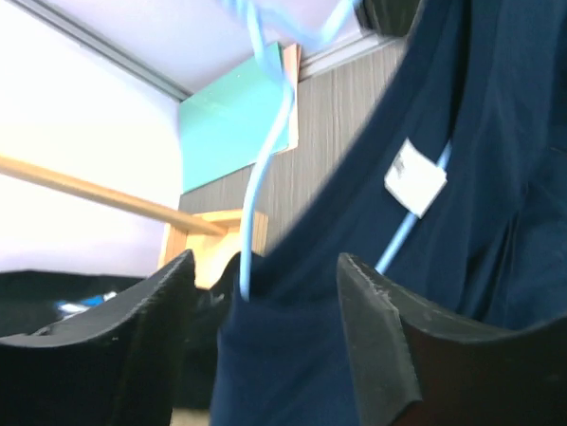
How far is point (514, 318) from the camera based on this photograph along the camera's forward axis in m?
0.39

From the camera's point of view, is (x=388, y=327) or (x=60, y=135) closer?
(x=388, y=327)

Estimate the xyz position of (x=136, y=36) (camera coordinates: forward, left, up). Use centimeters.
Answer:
(74.2, 29.8, 35.6)

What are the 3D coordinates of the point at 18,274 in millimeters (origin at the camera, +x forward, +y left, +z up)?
(524, 381, -89)

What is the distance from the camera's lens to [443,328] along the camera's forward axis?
2.86 inches

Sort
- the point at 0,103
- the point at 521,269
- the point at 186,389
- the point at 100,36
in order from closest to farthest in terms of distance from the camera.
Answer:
1. the point at 186,389
2. the point at 521,269
3. the point at 0,103
4. the point at 100,36

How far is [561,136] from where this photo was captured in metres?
0.40

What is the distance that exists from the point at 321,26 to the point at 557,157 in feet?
1.58

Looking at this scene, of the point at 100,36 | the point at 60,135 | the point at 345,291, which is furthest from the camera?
the point at 100,36

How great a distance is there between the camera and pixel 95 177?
27.92 inches

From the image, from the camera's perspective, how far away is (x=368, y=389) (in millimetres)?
101

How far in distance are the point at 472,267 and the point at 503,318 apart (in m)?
0.06

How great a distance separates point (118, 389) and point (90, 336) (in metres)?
0.01

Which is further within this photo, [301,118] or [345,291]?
[301,118]

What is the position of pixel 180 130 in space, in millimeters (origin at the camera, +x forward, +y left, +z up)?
(890, 247, 198)

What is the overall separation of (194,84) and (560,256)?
0.79 m

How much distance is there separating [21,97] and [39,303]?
0.37m

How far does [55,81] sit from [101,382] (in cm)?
78.1

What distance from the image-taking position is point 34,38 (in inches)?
26.15

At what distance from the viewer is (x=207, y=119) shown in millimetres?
839

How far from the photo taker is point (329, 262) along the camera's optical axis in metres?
0.17

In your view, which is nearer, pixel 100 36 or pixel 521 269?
pixel 521 269

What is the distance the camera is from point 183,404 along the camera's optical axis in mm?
331
